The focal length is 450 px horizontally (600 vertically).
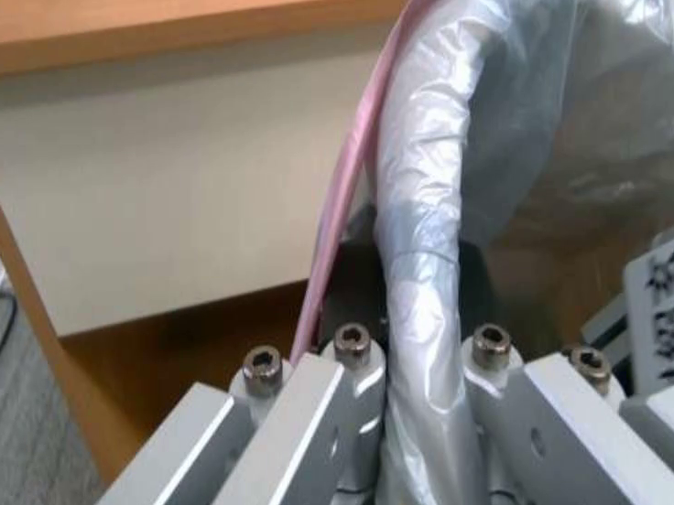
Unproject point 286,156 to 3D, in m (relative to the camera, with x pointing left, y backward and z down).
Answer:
(0.034, -0.305, -0.049)

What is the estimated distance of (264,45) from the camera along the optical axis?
265mm

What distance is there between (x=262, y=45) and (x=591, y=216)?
0.191m

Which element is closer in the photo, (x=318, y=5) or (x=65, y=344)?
(x=318, y=5)

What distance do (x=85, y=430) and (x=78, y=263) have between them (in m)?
0.129

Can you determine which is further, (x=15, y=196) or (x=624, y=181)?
(x=15, y=196)

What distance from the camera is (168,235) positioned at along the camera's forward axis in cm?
31.5

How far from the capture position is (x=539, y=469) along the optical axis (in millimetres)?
79

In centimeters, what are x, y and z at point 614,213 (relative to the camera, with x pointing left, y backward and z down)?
(-10.6, -16.5, -1.1)

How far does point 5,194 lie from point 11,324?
60.8cm

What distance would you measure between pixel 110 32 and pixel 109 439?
28.2 cm

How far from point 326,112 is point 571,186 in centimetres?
17.3

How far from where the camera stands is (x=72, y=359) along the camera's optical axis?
1.163ft

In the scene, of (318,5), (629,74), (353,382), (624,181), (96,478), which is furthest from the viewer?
(96,478)

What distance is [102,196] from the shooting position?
291mm

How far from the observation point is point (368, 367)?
0.316 feet

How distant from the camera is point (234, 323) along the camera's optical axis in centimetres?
63.7

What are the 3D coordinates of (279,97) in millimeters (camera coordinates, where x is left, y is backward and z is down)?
(36, -283, -74)

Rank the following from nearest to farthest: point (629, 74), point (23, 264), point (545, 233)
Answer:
point (629, 74) → point (545, 233) → point (23, 264)

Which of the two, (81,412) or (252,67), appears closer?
(252,67)

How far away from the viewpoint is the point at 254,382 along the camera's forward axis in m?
0.097

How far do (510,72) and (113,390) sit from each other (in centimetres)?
42.0

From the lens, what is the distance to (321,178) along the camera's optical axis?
1.043ft
